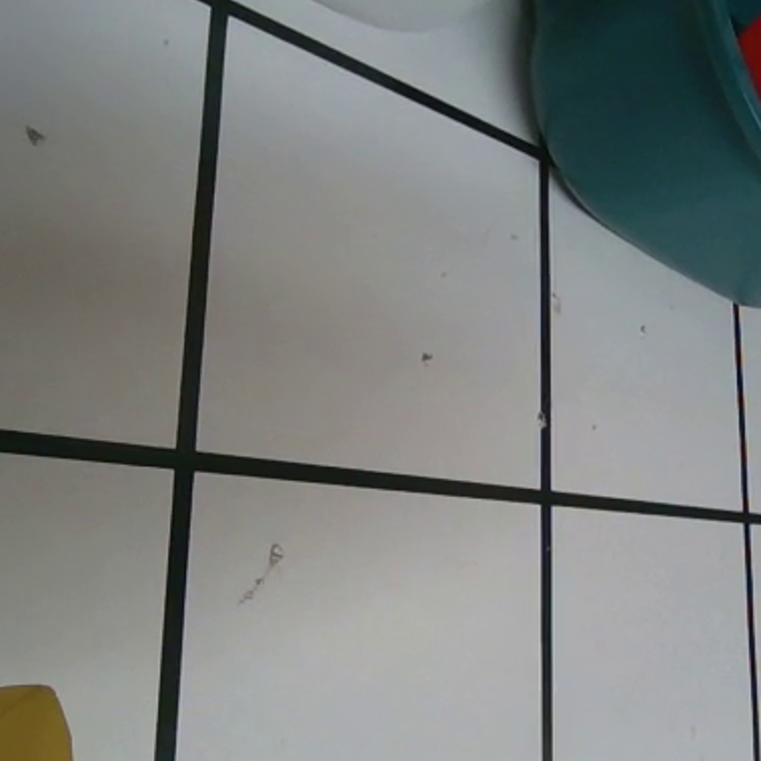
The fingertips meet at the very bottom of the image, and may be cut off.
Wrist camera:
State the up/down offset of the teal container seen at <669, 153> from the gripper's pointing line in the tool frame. 0.049 m up
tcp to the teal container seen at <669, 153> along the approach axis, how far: 0.138 m
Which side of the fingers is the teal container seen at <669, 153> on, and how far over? 0.053 m right
